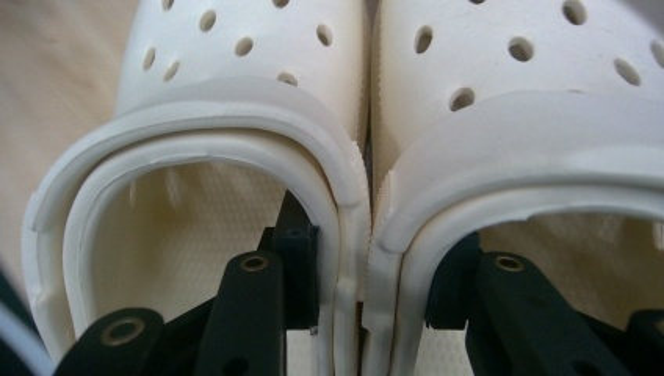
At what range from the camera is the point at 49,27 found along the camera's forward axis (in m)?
0.21

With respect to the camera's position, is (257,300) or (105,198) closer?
(257,300)

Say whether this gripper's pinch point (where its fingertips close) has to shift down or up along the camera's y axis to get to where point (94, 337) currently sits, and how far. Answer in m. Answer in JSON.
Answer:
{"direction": "down", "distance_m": 0.017}

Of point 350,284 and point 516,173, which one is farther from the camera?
point 350,284

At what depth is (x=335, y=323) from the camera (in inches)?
3.47

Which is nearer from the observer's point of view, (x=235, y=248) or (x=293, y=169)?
(x=293, y=169)

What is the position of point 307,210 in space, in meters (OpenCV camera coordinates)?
(-0.006, 0.005, 0.080)

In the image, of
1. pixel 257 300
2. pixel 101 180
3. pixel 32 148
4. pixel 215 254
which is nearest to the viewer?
pixel 257 300

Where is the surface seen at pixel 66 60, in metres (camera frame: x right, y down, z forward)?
(-0.157, -0.076, 0.201)

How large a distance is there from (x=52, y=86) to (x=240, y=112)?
19.5 centimetres

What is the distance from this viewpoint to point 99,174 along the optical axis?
0.08 m

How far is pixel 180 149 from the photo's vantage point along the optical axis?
7.7 cm

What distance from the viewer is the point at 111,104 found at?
0.633ft

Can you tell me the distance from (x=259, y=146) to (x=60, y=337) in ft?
0.27

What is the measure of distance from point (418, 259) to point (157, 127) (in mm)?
65

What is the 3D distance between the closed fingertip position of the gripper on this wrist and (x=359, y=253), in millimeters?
29

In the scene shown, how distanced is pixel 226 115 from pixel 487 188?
2.24 inches

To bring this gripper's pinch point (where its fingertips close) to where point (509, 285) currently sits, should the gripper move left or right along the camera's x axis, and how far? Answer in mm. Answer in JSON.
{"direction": "right", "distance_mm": 25}

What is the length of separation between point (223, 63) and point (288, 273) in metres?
0.07

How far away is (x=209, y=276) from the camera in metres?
0.17

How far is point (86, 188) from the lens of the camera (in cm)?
8.1

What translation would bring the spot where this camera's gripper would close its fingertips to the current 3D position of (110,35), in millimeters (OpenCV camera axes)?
(-140, -97, 88)

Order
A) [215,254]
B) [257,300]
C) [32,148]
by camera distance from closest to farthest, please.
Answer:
1. [257,300]
2. [215,254]
3. [32,148]

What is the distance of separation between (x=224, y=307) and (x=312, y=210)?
30 mm

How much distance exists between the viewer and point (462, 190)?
68 mm

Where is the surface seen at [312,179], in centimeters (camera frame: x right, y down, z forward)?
(-0.4, -0.2, 7.9)

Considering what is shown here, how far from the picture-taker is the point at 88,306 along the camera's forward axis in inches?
3.66
